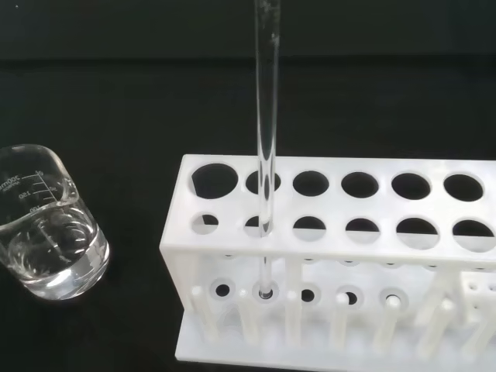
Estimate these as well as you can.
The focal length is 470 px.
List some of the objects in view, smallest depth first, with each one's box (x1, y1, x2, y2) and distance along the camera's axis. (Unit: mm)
- glass test tube: [255, 0, 281, 298]; 156 mm
- glass beaker: [0, 145, 109, 300]; 310 mm
- white test tube rack: [160, 155, 496, 372]; 335 mm

